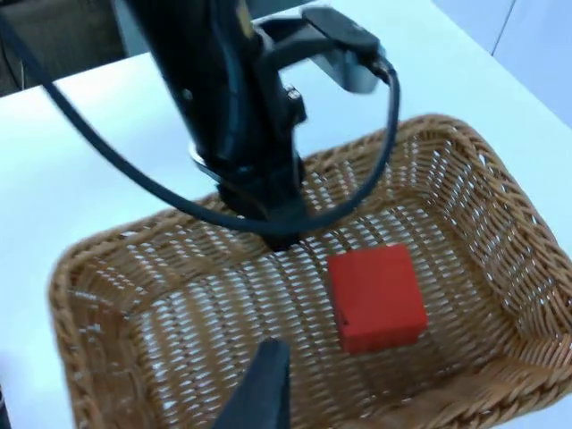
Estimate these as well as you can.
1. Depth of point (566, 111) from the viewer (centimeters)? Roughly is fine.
67 centimeters
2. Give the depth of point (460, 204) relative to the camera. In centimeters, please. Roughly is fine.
49 centimeters
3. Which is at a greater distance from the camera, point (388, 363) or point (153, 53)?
point (388, 363)
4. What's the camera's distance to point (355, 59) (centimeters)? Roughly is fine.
31 centimeters
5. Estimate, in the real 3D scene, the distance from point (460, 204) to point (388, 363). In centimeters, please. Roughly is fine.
15 centimeters
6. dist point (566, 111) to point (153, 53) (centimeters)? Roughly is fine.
57 centimeters
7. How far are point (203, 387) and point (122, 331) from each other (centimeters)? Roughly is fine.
9 centimeters
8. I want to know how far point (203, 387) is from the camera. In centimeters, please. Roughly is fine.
45 centimeters
